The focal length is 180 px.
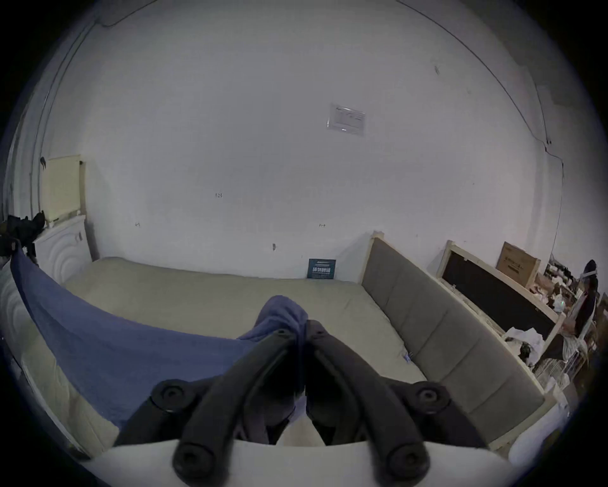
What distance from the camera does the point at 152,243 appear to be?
0.920m

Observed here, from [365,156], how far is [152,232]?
1.422 m

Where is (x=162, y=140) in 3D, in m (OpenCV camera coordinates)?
(-0.829, -0.604, 0.725)

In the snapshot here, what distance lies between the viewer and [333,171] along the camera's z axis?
0.950 metres

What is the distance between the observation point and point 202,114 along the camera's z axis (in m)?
0.724

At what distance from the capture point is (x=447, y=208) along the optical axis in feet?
3.724

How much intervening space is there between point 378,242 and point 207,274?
3.410 feet

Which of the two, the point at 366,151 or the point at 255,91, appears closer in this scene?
the point at 255,91

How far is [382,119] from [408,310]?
1.060 m

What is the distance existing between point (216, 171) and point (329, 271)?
914 mm

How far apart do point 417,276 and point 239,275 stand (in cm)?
98.4

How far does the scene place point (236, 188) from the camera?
90.9 cm

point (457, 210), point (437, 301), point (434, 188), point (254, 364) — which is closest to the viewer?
point (254, 364)

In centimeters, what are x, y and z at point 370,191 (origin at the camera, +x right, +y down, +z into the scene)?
(40.2, -31.5, 101.8)

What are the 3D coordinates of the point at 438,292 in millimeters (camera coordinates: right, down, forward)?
(476, 171, 506)

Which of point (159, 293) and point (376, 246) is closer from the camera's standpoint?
point (159, 293)

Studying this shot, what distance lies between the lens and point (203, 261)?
1.017m

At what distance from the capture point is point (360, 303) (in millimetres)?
874

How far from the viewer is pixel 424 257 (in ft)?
4.138

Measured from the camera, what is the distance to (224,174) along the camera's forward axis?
2.864 ft

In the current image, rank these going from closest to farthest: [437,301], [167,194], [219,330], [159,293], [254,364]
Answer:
[254,364] < [437,301] < [219,330] < [159,293] < [167,194]

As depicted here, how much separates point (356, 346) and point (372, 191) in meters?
0.854

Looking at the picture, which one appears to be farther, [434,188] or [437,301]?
[434,188]
